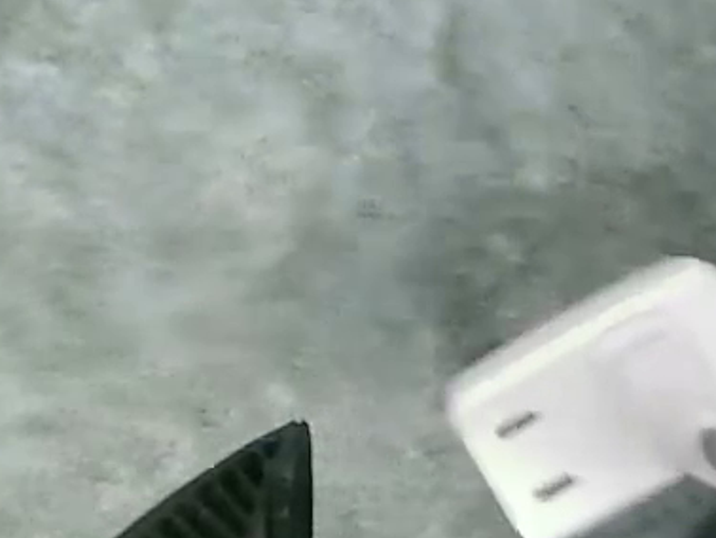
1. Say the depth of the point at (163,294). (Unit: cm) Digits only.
15.7
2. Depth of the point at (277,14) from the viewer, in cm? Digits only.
15.1
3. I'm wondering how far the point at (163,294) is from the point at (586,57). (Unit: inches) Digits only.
3.4
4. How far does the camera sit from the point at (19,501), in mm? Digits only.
161
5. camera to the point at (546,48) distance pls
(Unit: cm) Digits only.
15.0
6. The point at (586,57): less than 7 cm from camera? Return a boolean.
False
